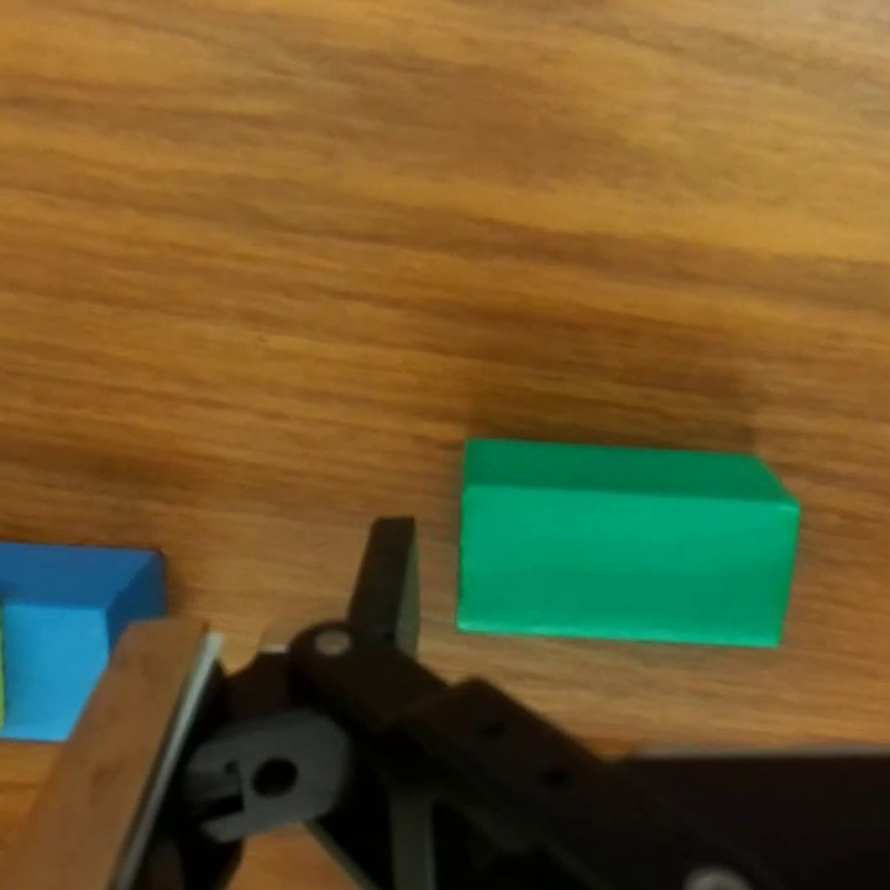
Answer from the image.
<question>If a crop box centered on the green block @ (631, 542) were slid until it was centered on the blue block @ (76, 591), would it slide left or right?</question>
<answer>left</answer>
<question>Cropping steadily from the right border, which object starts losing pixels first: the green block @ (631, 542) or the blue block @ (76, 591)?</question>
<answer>the green block</answer>
